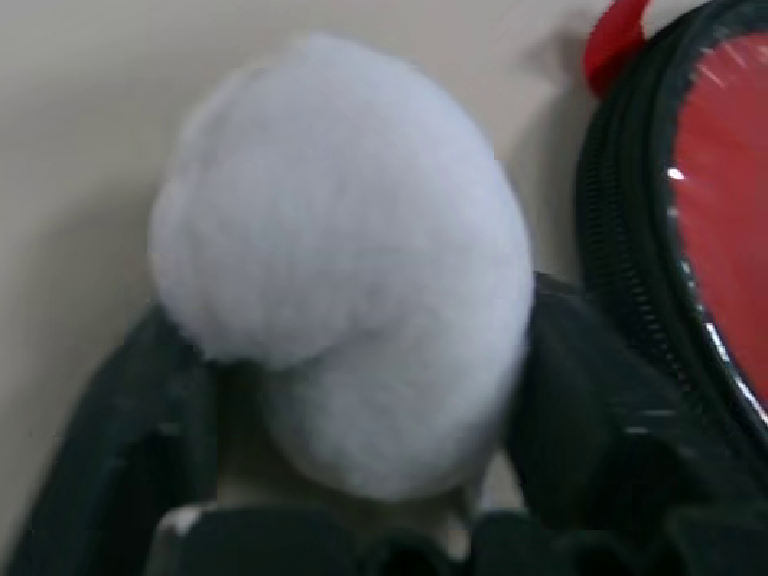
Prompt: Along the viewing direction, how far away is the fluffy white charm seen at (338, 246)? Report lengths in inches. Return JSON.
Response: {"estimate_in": 2.5}

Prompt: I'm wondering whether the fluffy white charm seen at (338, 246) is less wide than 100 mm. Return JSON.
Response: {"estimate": true}

